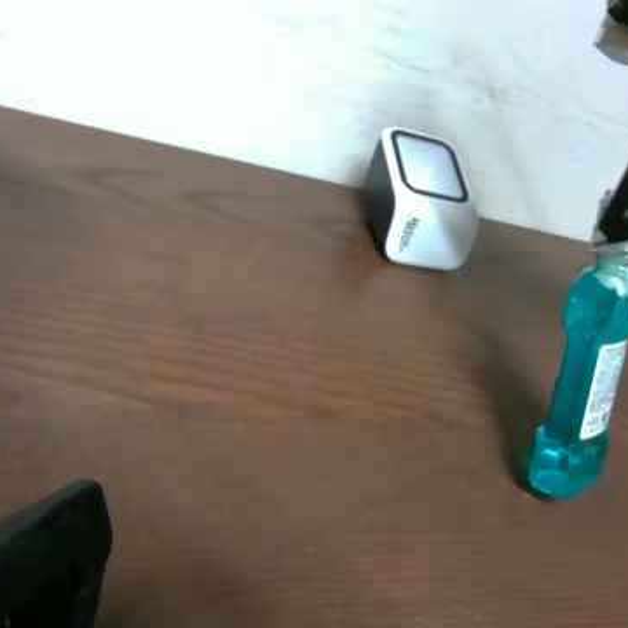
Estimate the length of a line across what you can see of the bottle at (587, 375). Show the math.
Actual span: about 15.2 cm
Edges: (557, 497), (620, 243)
Span in the image = sqrt((620 - 557)^2 + (497 - 243)^2) = 262 px
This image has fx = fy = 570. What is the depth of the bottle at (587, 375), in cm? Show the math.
Distance from the camera = focal length * actual span / span in the image = 570 * 15.2 / 262 = 33.1 cm
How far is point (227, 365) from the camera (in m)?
0.339
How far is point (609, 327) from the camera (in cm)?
30.2
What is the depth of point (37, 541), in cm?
7.6
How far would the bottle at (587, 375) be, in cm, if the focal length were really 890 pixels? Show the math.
Distance from the camera = focal length * actual span / span in the image = 890 * 15.2 / 262 = 51.6 cm
